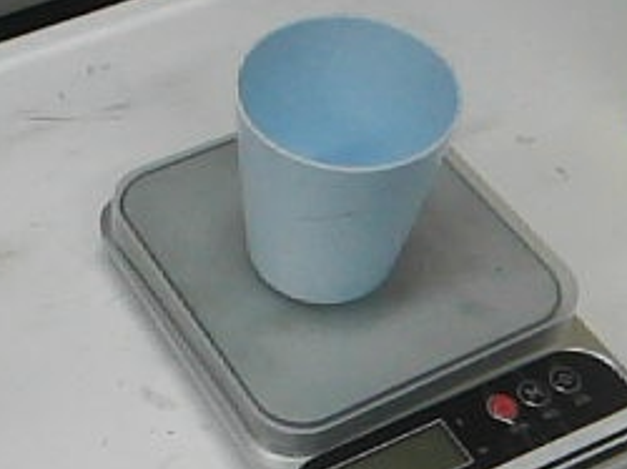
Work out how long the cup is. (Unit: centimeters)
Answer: 9.9
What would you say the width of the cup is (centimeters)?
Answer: 6.6
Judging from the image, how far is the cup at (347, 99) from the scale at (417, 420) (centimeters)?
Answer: 12.0
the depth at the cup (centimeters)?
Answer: 44.9
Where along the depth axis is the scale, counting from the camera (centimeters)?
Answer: 45.1
